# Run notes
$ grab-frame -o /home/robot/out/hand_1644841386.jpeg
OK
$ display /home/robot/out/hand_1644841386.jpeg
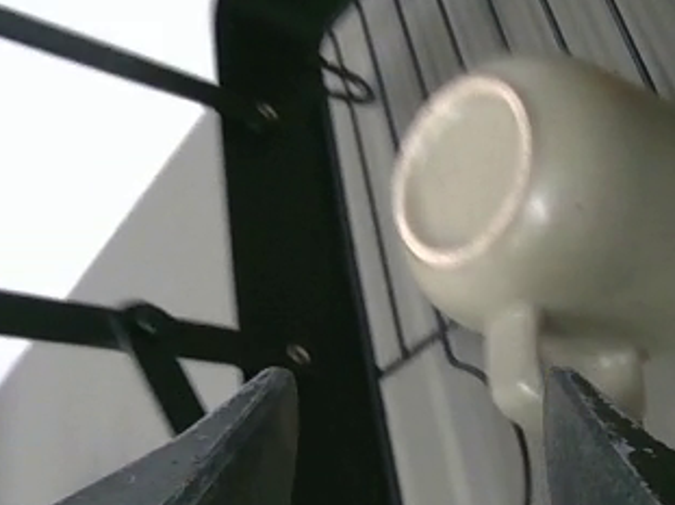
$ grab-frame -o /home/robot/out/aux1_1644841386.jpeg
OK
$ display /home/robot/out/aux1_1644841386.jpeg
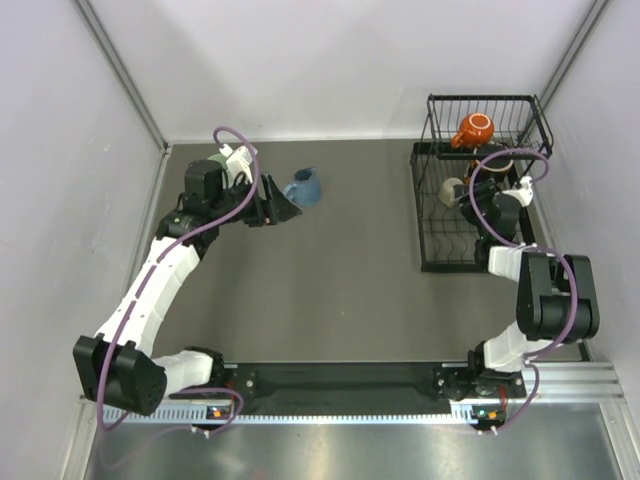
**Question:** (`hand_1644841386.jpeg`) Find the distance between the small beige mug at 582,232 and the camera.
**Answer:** 16 cm

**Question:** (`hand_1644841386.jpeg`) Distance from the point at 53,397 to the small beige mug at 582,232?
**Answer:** 51 cm

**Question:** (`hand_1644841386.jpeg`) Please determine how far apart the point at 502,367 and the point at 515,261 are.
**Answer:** 2 cm

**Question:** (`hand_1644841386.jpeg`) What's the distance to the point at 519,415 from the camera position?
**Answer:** 16 cm

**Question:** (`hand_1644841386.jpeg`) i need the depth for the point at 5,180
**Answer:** 56 cm

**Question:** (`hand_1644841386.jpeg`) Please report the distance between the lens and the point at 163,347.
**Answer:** 22 cm

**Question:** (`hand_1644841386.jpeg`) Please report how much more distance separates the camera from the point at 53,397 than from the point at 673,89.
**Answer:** 38 cm

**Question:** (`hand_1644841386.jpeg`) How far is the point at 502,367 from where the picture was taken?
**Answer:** 17 cm

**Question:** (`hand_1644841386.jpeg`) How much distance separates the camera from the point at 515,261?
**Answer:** 16 cm

